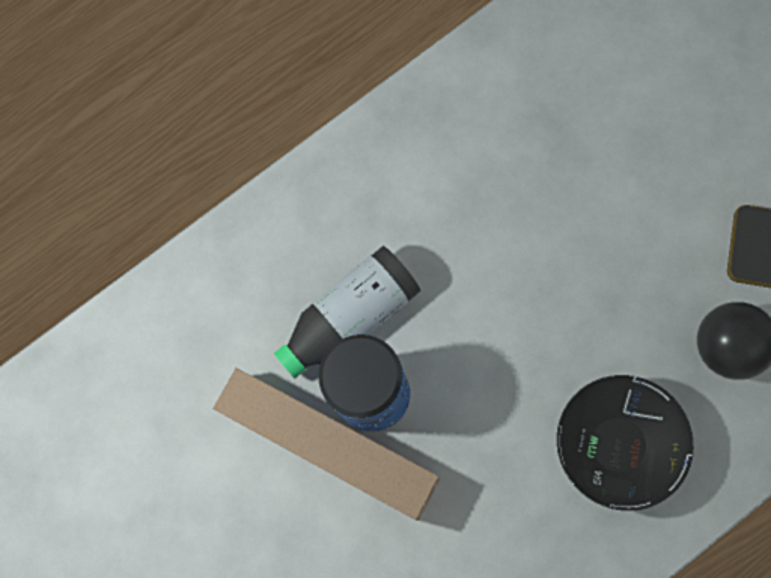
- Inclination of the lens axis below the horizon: 76°
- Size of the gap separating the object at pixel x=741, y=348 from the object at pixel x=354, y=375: 248 mm
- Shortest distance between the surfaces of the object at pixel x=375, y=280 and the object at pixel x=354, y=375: 7 mm
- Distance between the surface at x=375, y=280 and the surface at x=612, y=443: 249 mm
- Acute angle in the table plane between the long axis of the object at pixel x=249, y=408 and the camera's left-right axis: 28°
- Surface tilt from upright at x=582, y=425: 52°
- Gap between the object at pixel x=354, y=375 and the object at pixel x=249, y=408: 5 mm
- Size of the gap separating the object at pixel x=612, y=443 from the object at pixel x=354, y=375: 129 mm
